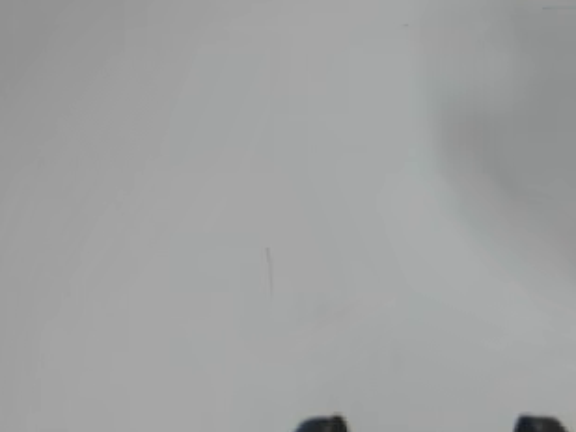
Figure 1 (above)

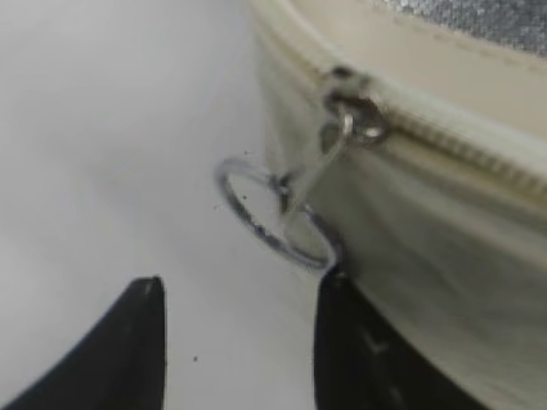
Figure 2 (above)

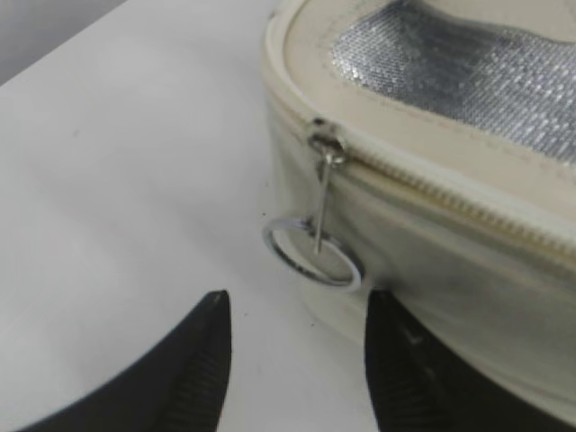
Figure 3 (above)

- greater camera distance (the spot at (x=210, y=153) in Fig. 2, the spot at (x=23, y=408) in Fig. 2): The spot at (x=210, y=153) in Fig. 2
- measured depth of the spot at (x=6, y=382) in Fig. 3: 0.182 meters
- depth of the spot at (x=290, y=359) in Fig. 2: 0.187 meters
